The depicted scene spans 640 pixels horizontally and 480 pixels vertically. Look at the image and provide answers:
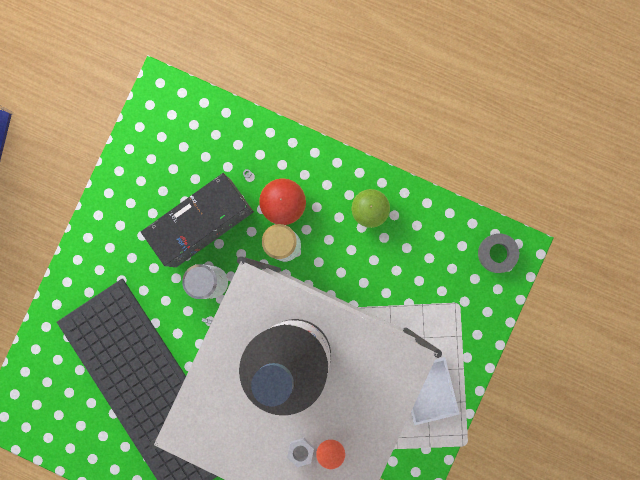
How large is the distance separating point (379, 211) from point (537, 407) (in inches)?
38.95

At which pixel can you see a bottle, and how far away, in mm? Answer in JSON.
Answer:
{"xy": [285, 367], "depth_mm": 663}

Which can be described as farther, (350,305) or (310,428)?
(350,305)

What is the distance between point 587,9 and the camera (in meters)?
2.228

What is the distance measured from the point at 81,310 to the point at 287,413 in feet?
2.629

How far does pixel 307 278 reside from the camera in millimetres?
1473

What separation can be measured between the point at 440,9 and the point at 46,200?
1.106 meters

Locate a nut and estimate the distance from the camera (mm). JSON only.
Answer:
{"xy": [297, 460], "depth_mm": 930}

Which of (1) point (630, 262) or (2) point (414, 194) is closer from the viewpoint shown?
(2) point (414, 194)

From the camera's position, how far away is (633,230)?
2.196 meters

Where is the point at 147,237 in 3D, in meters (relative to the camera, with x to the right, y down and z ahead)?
(-0.269, -0.004, 1.384)

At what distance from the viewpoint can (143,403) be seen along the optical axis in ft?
4.767

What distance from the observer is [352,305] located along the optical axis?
1.462 meters

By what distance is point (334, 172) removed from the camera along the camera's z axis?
1.481m

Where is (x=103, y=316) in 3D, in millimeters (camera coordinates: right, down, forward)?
(-357, 126, 1463)

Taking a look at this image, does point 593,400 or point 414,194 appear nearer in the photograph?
point 414,194

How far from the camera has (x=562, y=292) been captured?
2.193 m

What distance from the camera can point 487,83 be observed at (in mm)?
2226

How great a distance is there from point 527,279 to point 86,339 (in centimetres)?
73.4
